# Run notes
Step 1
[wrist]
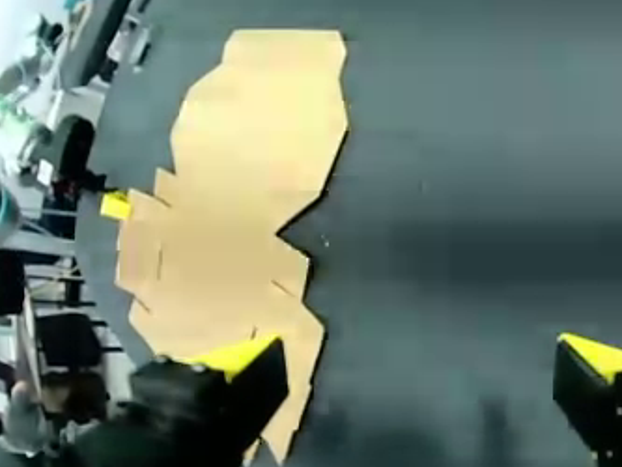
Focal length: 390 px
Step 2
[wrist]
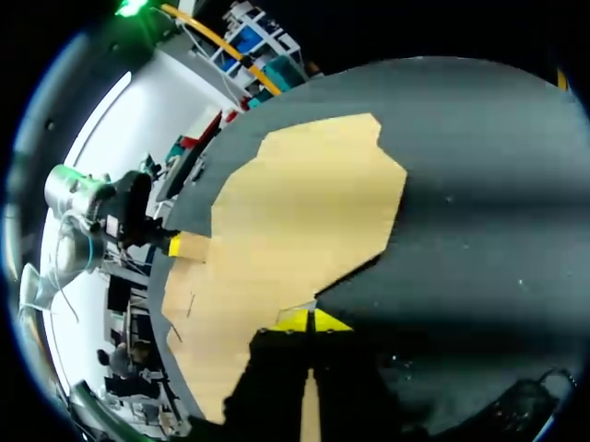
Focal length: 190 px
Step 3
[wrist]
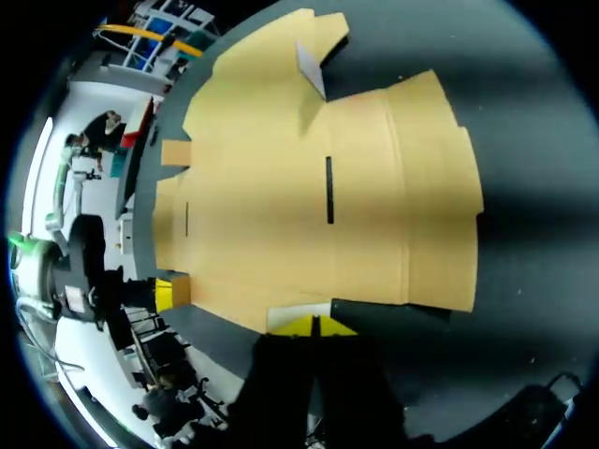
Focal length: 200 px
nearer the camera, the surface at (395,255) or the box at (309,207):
The surface at (395,255)
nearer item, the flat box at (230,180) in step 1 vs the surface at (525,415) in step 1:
The surface at (525,415) in step 1
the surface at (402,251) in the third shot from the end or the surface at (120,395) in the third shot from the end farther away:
The surface at (120,395) in the third shot from the end
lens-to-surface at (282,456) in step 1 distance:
12.1 inches
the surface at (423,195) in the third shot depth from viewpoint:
3.5 inches
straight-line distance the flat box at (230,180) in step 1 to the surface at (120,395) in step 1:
109.2 inches
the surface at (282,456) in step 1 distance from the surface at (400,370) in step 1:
6.0 inches
